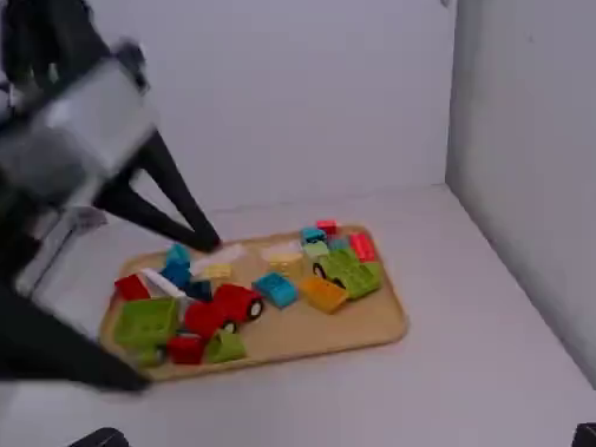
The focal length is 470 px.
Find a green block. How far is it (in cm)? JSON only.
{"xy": [148, 321], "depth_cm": 55.8}
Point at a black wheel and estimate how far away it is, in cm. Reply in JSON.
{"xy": [255, 309], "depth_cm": 59.0}
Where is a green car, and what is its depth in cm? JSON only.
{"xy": [341, 268], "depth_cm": 63.4}
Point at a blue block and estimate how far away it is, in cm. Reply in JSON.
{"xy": [273, 286], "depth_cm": 61.4}
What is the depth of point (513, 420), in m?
0.46
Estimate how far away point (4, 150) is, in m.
0.18
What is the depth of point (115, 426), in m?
0.48
